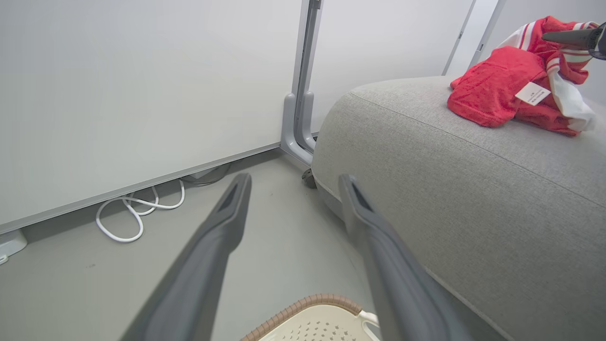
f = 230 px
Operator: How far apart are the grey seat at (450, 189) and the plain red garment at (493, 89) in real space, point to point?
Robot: 16 centimeters
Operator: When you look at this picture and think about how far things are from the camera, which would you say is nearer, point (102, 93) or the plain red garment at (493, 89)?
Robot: The plain red garment at (493, 89)
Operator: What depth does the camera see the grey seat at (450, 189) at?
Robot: 33 centimeters
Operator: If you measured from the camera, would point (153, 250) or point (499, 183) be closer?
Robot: Point (499, 183)
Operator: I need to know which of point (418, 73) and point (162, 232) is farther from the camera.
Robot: Point (418, 73)
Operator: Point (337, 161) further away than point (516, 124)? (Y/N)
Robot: Y
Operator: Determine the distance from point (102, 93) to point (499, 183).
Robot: 64 centimeters
